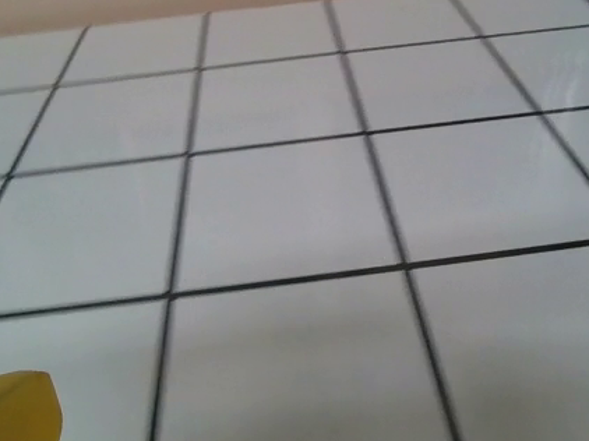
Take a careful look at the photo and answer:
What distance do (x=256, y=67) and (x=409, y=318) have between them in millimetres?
227

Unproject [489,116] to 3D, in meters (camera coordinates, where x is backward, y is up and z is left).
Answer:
(-0.307, 0.059, -0.111)

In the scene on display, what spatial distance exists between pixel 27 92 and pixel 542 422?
0.366 metres

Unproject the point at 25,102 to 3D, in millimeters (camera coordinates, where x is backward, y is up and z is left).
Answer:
(-370, 79, 179)

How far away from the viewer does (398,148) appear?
29.4 centimetres

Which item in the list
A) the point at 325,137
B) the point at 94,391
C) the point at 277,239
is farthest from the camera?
the point at 325,137

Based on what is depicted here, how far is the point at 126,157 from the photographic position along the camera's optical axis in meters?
0.313

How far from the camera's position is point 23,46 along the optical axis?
1.429 feet

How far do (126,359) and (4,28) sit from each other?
1.226 feet

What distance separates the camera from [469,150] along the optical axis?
28.7 cm

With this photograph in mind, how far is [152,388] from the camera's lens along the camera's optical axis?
204 mm

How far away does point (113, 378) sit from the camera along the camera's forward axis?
20.8cm

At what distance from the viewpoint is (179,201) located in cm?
27.9

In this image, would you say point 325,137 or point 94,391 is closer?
point 94,391

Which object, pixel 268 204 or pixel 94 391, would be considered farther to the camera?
pixel 268 204

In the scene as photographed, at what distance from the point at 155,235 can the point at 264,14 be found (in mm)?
250

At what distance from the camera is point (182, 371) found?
20.8 cm

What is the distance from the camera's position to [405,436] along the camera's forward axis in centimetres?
18.1

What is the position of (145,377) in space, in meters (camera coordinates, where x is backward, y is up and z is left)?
(-0.207, -0.058, 0.055)

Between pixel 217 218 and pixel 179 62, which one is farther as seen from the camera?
pixel 179 62

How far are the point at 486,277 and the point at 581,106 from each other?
14.7 cm

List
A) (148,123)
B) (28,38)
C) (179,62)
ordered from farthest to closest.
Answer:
(28,38) → (179,62) → (148,123)

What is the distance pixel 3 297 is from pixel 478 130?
248 mm
